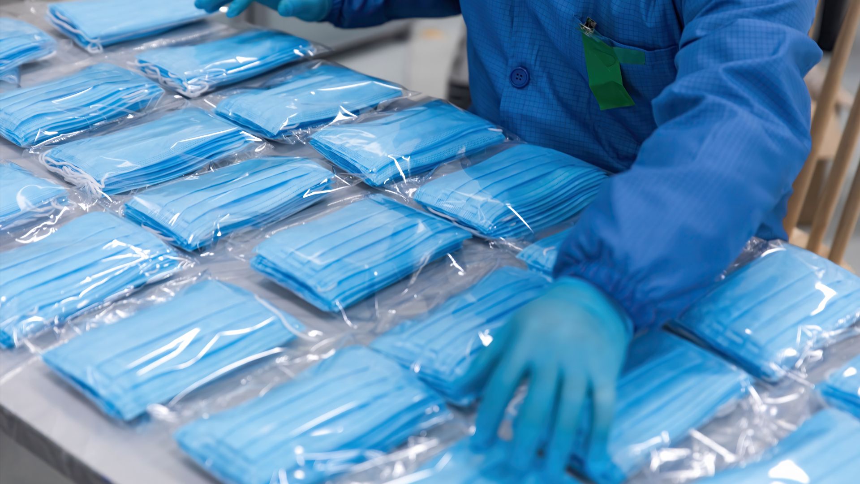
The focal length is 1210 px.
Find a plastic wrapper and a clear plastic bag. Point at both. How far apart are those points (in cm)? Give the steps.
Plastic wrapper: at (171, 347), depth ≈ 91.2 cm
Clear plastic bag: at (224, 59), depth ≈ 134.2 cm
Offset in the image plane ≈ 28.3 cm
Depth offset = 134.2 - 91.2 = 43.0 cm
Distance = √(offset in the image plane² + depth offset²) = √(28.3² + 43.0²) = 51.5 cm
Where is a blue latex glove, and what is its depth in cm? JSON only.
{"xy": [554, 373], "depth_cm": 84.8}
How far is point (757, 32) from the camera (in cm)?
99.2
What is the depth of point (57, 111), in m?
1.206
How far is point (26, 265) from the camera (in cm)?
98.2
